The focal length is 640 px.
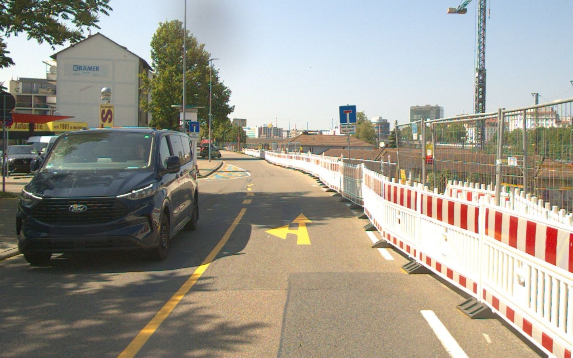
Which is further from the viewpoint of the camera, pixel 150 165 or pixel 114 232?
pixel 150 165

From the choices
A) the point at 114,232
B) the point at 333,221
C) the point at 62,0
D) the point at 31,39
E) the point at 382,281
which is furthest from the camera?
the point at 31,39

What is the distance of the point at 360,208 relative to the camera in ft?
55.1

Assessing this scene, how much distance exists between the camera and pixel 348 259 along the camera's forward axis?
30.4 ft

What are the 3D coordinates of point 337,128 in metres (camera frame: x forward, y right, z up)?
(22.41, 1.79, 1.70)

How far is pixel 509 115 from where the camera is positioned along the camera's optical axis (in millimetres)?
7092

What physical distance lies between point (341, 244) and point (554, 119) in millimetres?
5654

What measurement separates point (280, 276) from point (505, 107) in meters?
3.36

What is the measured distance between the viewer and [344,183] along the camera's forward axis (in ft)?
62.8

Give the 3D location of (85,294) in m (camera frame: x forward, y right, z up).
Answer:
(7.49, -2.28, -1.24)

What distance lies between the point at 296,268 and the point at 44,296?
10.2 ft

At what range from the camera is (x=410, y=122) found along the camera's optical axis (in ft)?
39.0

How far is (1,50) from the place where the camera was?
20750mm

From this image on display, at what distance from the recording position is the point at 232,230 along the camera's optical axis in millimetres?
12836

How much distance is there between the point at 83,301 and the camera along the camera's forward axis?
22.7ft

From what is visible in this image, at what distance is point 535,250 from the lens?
4982mm

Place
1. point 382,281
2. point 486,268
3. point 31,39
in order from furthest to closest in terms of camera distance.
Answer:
1. point 31,39
2. point 382,281
3. point 486,268

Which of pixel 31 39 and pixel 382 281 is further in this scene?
pixel 31 39

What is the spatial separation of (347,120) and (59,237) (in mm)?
14630

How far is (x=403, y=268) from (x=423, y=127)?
9.93ft

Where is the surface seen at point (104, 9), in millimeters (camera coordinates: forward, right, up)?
(19552, -5491, 4904)

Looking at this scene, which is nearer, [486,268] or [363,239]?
[486,268]

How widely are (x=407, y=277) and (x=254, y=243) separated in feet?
12.5
